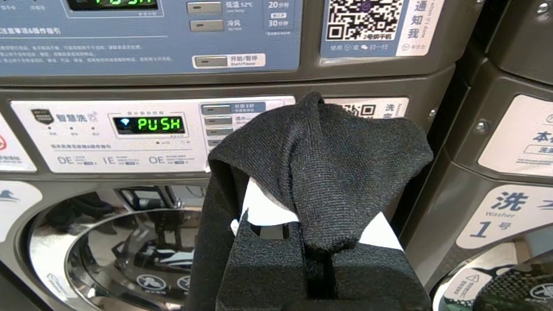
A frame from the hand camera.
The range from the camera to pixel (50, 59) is 300 millimeters.
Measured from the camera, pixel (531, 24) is 313 millimeters away.
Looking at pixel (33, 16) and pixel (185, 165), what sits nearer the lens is pixel (33, 16).
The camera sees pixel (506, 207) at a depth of 465 millimeters.
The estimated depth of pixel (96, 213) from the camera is 490 millimeters.
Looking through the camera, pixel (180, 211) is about 491 millimeters away.
